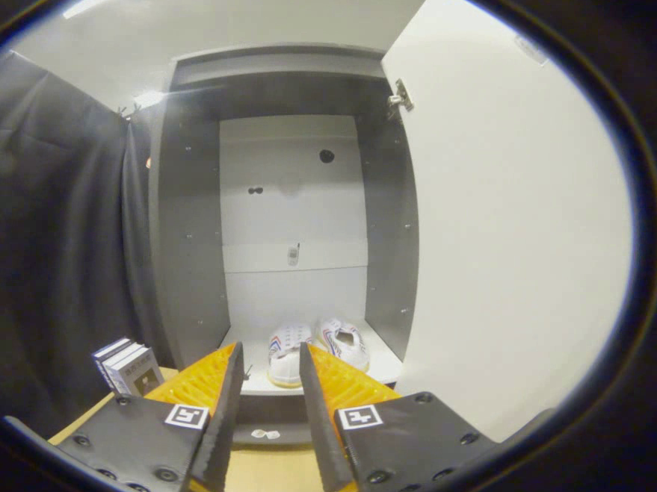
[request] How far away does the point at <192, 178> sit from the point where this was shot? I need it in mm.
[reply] 357
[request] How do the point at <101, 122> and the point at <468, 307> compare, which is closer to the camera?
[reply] point at <468, 307>
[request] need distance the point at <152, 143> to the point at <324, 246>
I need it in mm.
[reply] 434
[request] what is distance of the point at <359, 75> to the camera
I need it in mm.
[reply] 290
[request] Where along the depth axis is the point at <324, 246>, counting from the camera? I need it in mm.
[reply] 578
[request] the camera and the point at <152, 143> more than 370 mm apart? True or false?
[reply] False
